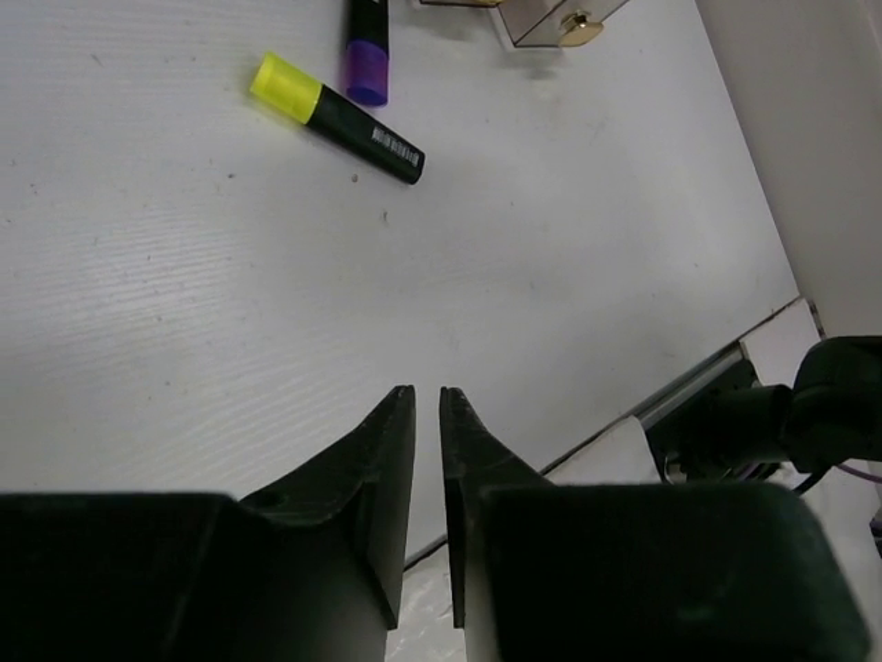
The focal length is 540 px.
how far do the fingers have to go forward to get to the gold knob at column 576, row 28
Reply in plain English.
=> The gold knob at column 576, row 28 is 13.6 in ahead.
I need the approach-axis distance from the fingertips to the yellow-capped black highlighter at column 283, row 86. Reply in plain English.
=> 7.7 in.
Which way is the purple-capped highlighter at column 365, row 82 from the fingertips, left or right, and how far? Reply in plain English.
=> Should be 1.5 in to the left.
left or right to line up w/ the gold knob at column 576, row 28? Reply in plain English.
=> For the gold knob at column 576, row 28, it's right.
In the direction the gripper is pointing, how far off is the purple-capped highlighter at column 365, row 82? Reply in plain English.
=> Close to 9.0 in.
How much do the fingers need to go left or right to get in line with the yellow-capped black highlighter at column 283, row 86? Reply in plain English.
=> Probably 3.0 in to the left.
